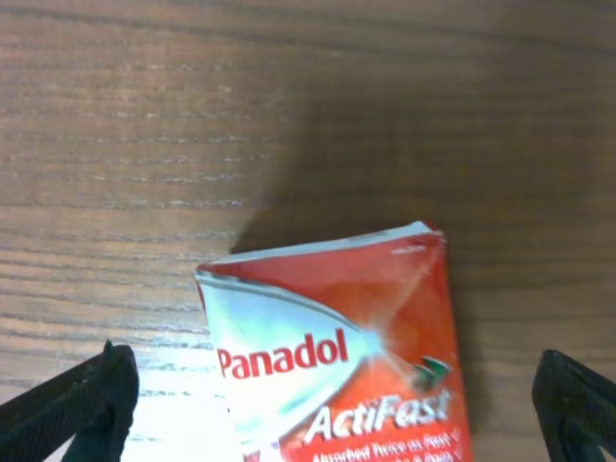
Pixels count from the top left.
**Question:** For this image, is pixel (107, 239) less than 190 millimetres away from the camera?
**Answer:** Yes.

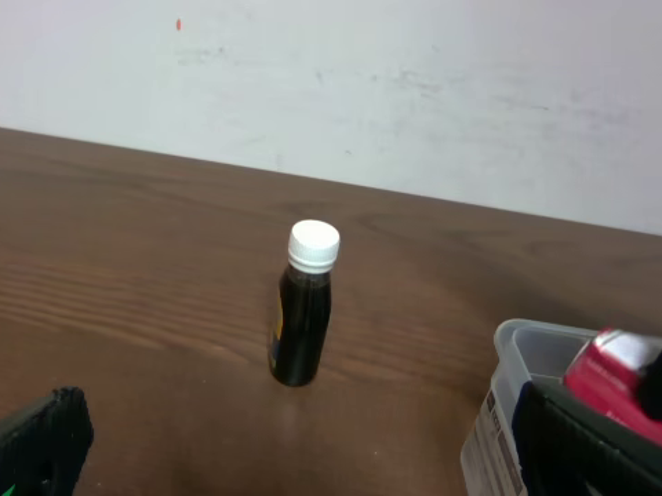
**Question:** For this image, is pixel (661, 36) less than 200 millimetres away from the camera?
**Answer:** No.

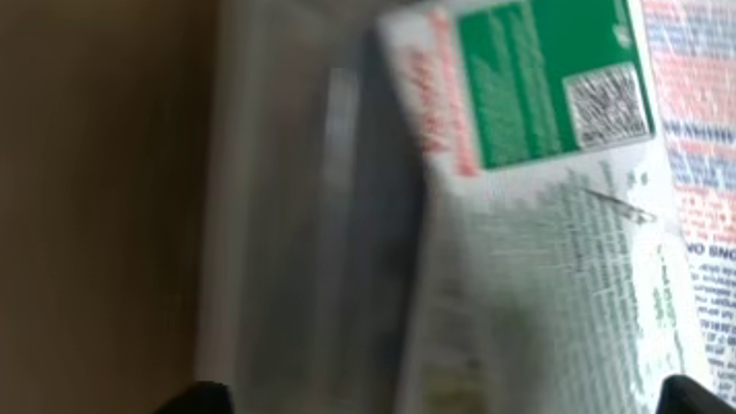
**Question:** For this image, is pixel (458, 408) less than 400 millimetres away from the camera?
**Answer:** Yes.

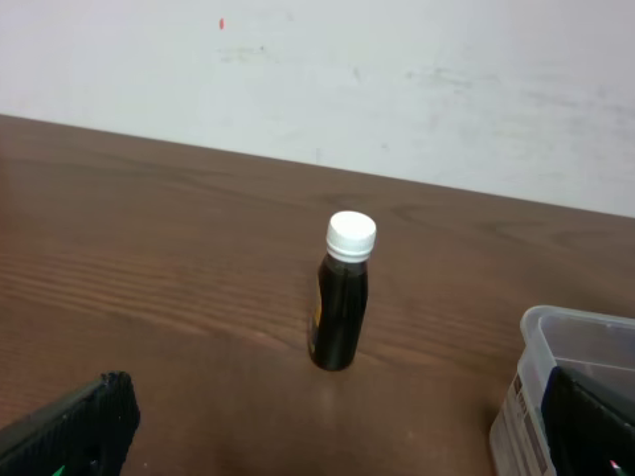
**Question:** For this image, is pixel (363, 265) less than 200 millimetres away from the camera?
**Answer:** No.

